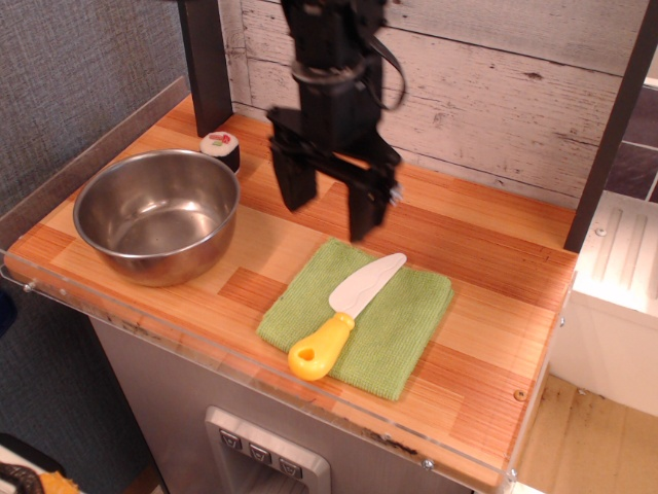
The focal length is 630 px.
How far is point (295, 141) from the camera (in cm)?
40.4
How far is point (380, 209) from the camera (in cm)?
39.7
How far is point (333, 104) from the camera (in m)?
0.346
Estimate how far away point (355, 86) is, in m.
0.353
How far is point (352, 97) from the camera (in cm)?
35.5
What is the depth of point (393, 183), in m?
0.363
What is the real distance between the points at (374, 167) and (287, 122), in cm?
6.4
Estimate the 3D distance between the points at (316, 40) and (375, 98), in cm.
6.1
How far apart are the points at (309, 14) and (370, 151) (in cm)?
8.2
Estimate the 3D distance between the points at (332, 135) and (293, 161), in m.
0.052
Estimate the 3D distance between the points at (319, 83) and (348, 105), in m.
0.027
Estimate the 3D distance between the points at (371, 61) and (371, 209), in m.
0.085
